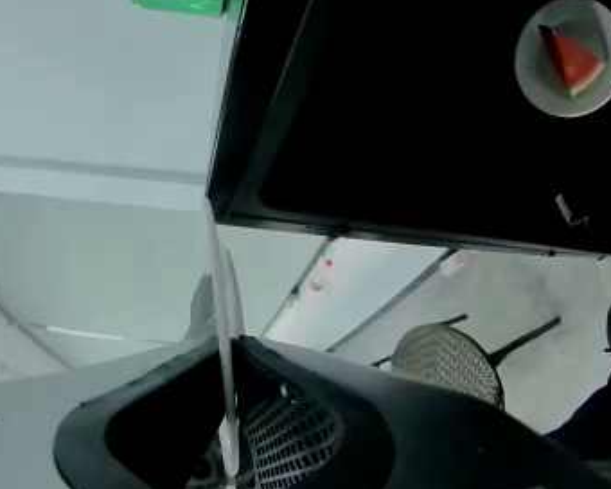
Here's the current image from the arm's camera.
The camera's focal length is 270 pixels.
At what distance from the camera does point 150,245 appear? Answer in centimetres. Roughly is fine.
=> Estimated at 99 centimetres.
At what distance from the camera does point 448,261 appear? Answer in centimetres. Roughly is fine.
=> Estimated at 114 centimetres.
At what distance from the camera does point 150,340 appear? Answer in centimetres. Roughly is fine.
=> Estimated at 189 centimetres.
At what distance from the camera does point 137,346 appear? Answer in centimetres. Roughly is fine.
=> Estimated at 200 centimetres.
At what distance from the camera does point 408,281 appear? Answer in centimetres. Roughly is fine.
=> Estimated at 125 centimetres.
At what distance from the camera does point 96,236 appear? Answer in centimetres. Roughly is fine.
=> Estimated at 89 centimetres.
